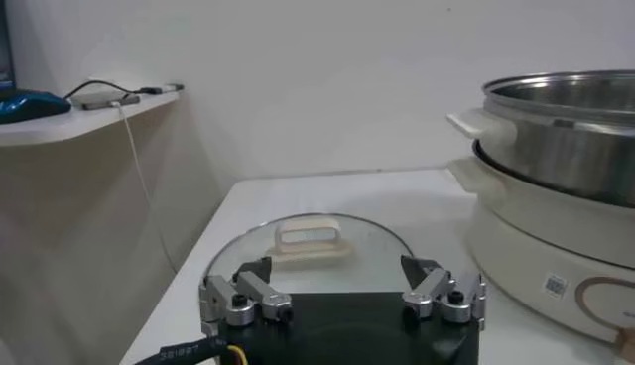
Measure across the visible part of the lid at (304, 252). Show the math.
Actual span ≈ 28.0 cm
Edge pixels: (220, 252), (411, 252)
Span in the image = 411 - 220 = 191 px
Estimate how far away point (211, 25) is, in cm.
64.6
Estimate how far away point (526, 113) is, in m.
0.294
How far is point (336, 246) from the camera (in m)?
0.426
